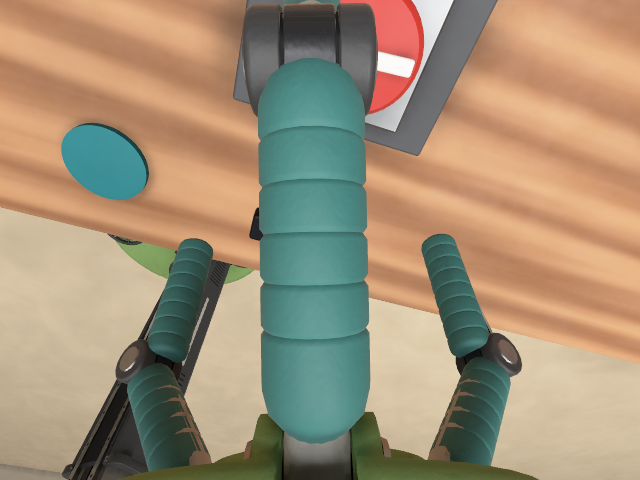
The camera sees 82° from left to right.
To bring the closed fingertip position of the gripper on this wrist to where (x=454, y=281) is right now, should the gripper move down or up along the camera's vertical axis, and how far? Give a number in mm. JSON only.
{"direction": "down", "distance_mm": 33}

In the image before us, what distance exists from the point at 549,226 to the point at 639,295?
14.4 cm

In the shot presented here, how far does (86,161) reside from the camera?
0.964 feet

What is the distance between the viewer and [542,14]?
0.224 m

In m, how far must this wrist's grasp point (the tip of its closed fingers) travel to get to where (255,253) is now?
0.232

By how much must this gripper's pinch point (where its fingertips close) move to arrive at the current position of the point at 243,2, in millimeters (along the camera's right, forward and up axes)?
(-46, 96, 130)

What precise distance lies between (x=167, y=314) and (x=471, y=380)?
99 millimetres

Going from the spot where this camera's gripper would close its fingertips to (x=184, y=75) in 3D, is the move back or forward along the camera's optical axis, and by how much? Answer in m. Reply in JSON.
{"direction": "forward", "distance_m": 0.124}

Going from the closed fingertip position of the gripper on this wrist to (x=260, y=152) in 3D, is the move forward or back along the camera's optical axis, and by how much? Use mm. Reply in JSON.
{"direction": "back", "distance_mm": 87}

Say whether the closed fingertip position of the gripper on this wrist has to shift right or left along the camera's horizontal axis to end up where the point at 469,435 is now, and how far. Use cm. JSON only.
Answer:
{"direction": "right", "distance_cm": 3.9}

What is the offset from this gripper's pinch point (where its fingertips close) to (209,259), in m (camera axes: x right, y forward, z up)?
(-0.043, 0.015, -0.026)

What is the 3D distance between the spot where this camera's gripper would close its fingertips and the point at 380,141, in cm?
11.2

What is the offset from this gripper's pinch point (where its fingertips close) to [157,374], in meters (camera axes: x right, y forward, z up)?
(-0.048, -0.020, -0.059)

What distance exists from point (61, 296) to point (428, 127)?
1964 millimetres

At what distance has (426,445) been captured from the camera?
2.458 meters

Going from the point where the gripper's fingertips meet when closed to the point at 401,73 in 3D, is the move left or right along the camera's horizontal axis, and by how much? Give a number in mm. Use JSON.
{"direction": "right", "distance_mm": 39}

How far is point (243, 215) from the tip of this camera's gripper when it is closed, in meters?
0.206

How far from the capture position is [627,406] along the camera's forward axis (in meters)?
2.052

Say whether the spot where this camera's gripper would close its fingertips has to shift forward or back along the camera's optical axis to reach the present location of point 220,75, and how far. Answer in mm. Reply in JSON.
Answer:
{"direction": "forward", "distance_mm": 123}

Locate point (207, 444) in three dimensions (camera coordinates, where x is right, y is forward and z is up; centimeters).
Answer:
(-79.9, 259.9, -145.2)
